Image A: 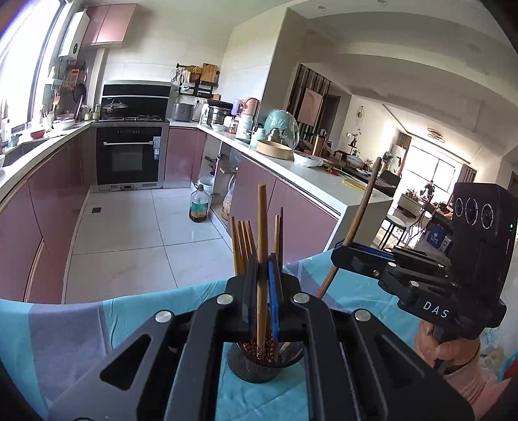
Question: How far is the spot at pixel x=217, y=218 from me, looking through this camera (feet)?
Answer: 5.7

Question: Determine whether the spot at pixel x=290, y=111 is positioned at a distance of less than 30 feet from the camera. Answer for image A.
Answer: yes

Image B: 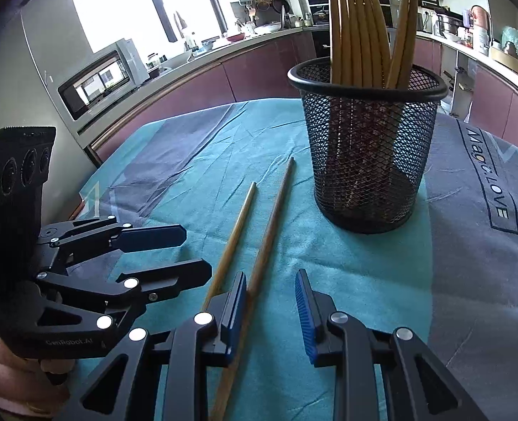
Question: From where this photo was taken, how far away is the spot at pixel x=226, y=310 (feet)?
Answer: 0.3

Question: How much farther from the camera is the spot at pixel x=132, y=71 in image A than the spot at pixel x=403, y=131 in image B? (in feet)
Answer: 5.1

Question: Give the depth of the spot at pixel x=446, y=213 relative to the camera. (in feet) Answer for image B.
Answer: 0.4

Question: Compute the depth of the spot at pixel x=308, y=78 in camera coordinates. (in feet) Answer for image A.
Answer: 10.0

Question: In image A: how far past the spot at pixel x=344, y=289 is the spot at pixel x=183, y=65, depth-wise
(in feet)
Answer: 5.0

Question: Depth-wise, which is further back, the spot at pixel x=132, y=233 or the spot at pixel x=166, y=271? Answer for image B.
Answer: spot at pixel x=132, y=233

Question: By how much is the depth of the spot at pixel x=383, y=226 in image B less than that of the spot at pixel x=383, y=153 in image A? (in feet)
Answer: 16.1

